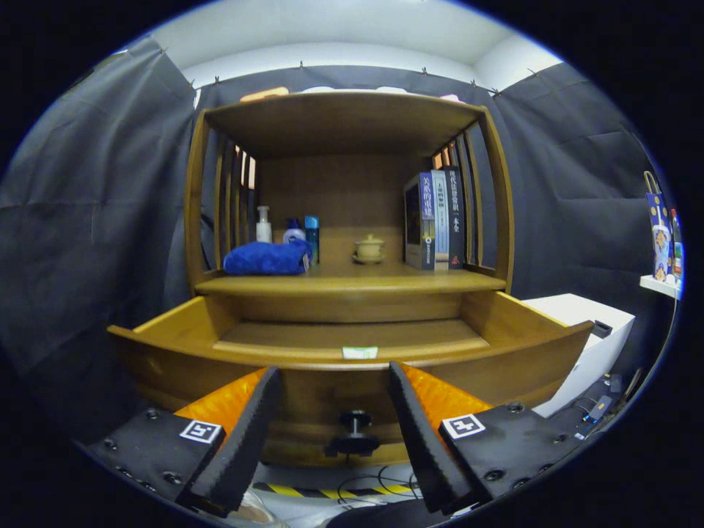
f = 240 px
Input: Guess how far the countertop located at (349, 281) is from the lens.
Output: 16.0 in.
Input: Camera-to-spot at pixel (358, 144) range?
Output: 24.3 in.
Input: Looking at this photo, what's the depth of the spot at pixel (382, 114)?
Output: 17.1 in.
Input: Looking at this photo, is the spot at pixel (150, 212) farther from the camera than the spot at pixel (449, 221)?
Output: Yes.
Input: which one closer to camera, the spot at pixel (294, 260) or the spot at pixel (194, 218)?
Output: The spot at pixel (194, 218).
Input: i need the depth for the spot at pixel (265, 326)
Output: 18.7 in.
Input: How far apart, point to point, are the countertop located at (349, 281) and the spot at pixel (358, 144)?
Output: 19.0 in.
